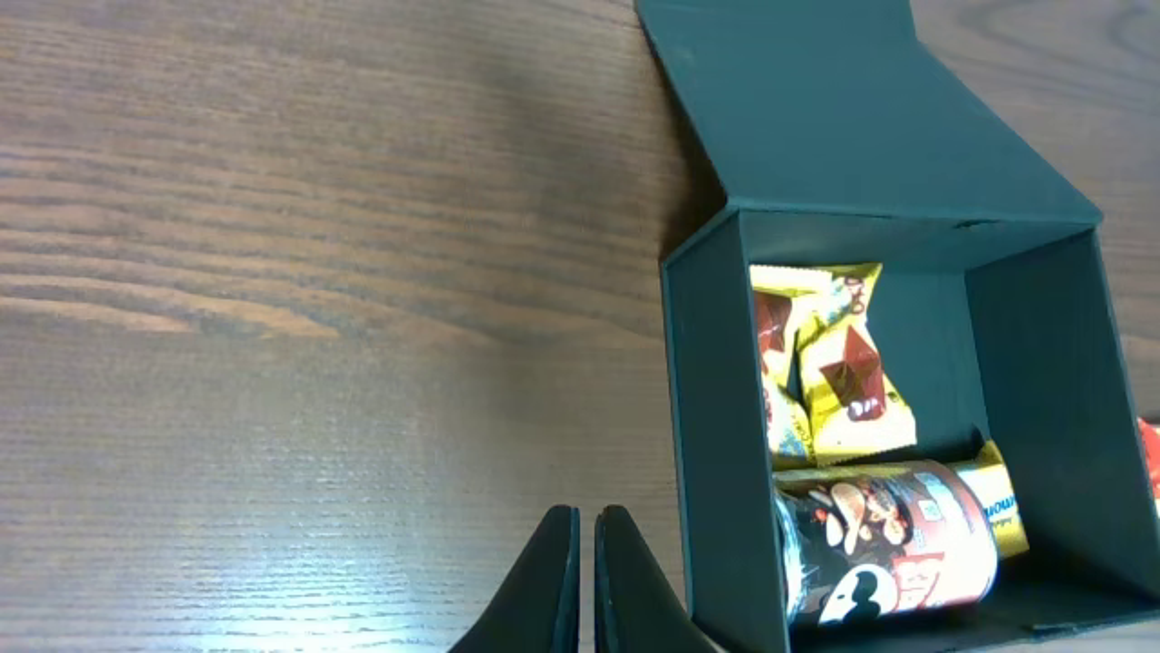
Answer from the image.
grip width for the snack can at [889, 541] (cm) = 6.0
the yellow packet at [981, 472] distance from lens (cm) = 30.3
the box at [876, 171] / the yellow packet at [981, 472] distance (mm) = 166
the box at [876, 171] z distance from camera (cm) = 27.4
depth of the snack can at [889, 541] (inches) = 9.3
